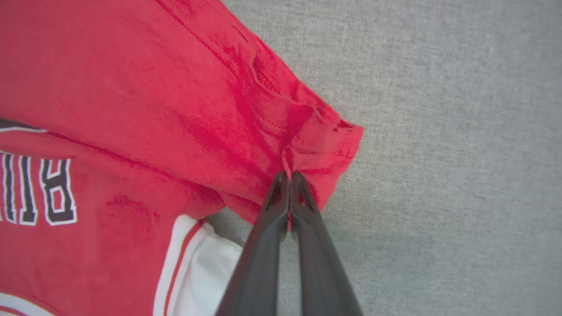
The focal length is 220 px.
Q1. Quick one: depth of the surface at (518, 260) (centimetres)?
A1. About 11.7 cm.

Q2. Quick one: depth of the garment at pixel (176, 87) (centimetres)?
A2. About 10.8 cm.

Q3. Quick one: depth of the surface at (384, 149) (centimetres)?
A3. About 11.2 cm.

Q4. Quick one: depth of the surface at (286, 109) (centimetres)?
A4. About 10.4 cm.

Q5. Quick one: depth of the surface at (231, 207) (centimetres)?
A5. About 11.5 cm.

